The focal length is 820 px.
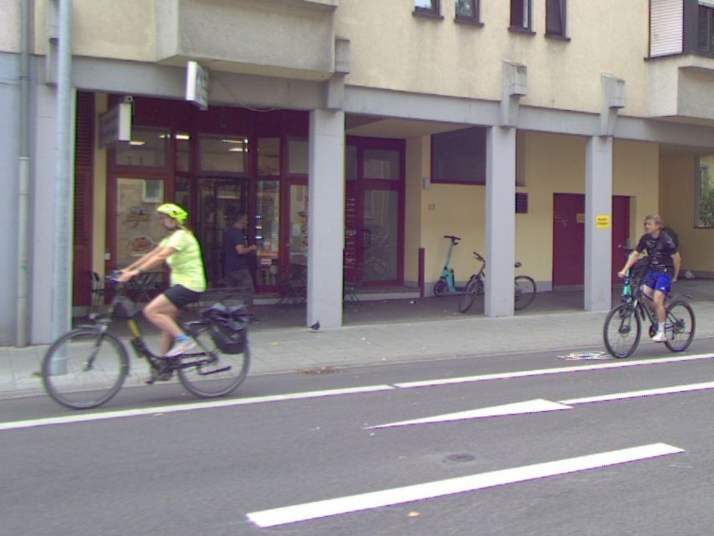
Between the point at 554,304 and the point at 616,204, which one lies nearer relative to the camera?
the point at 554,304

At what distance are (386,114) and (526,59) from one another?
9.08ft

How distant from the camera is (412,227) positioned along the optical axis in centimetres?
1753

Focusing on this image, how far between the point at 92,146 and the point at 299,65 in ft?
14.2

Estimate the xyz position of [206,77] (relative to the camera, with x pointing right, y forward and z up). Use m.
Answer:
(-2.18, 12.37, 2.70)

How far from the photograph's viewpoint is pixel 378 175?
1777 cm

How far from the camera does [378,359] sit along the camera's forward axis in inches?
388

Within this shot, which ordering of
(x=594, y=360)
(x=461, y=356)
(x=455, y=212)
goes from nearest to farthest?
(x=594, y=360) < (x=461, y=356) < (x=455, y=212)

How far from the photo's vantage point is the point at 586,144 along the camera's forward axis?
608 inches

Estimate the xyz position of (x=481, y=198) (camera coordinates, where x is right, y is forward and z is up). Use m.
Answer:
(2.78, 18.00, 1.47)

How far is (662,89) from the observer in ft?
50.5

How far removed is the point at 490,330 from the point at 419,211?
5.66 m

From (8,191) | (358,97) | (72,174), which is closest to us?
(8,191)

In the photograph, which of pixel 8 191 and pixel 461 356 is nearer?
pixel 461 356

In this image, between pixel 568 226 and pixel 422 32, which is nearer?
pixel 422 32

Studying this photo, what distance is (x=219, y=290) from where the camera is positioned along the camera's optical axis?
820cm

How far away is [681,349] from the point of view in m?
10.2

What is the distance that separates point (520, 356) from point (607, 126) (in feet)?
24.0

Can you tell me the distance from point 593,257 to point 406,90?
4.97m

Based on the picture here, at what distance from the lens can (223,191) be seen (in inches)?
776

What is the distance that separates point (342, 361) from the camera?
982 centimetres

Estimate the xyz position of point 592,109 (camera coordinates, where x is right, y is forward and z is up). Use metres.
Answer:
(4.59, 15.38, 2.94)

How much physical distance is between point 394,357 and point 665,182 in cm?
1715
